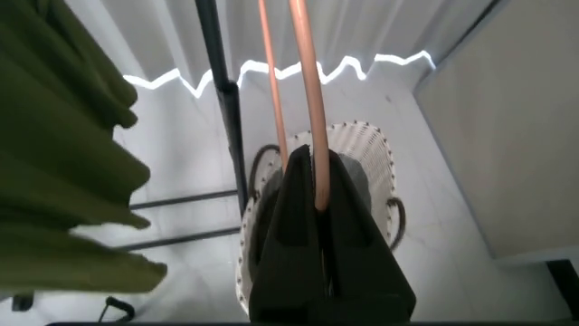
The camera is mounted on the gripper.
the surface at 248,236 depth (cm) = 66
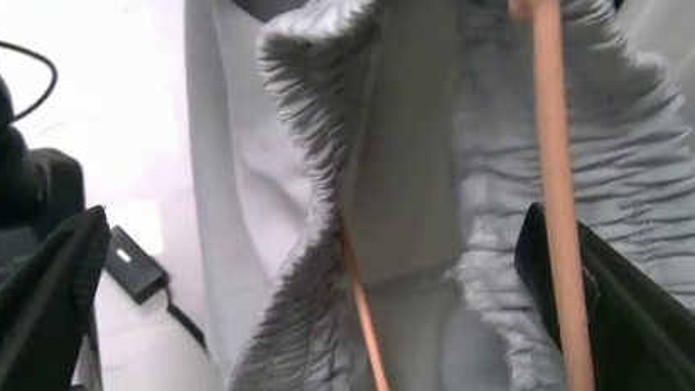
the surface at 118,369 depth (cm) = 111
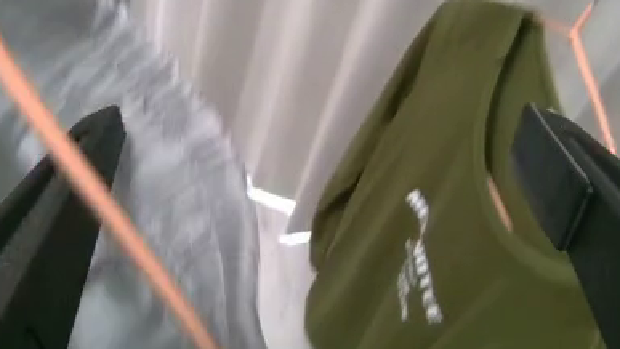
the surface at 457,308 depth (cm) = 49
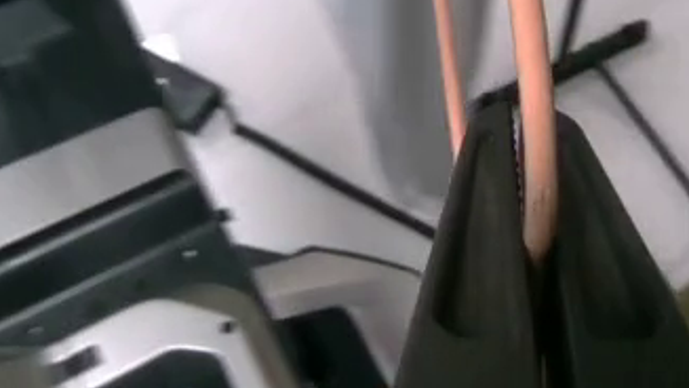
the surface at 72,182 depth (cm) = 44
